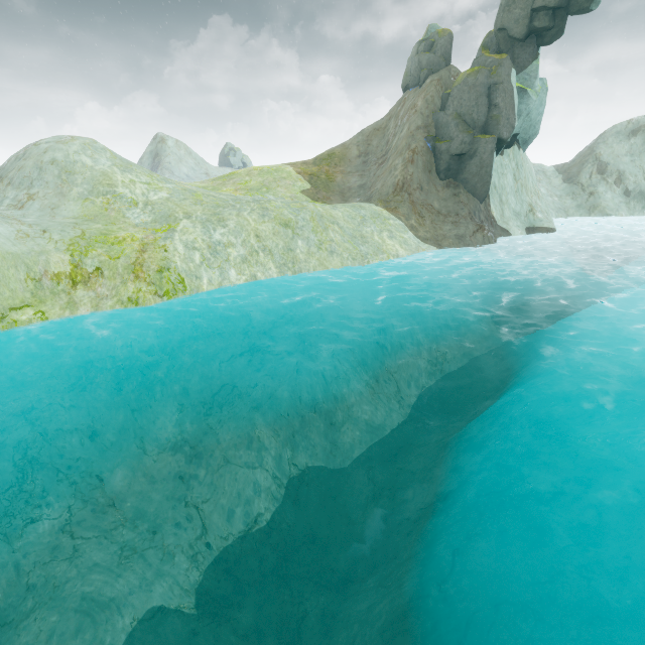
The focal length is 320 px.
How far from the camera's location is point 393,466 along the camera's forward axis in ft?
44.1

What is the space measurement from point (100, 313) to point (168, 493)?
8063 millimetres

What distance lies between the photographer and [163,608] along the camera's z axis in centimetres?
916

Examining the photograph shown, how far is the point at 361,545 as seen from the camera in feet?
38.9

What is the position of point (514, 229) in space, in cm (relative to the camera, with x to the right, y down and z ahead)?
(1827, -887, 3069)

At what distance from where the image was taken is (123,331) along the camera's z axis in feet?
45.2

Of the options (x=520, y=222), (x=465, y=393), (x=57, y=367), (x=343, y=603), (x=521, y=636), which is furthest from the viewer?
(x=520, y=222)

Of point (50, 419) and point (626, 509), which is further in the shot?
point (50, 419)

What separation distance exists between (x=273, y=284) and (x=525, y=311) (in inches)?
801

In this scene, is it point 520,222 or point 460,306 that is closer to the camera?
point 460,306

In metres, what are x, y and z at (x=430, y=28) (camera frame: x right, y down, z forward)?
(10.98, -29.78, 32.69)

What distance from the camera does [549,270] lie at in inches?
1124

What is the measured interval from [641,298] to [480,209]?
695 inches

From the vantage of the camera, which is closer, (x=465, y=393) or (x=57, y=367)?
(x=57, y=367)

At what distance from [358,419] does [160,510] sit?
839 cm

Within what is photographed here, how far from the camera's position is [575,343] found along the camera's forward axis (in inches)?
503

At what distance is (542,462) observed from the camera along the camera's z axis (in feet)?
25.6

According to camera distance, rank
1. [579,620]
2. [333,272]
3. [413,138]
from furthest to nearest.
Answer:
[413,138] > [333,272] > [579,620]

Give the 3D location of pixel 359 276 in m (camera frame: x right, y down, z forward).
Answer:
(2.30, -2.87, 20.19)

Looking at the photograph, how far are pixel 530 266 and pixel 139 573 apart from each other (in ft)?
107

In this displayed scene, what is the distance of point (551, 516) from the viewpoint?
658 centimetres

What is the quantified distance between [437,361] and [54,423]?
18053mm

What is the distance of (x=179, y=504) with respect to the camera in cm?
1128
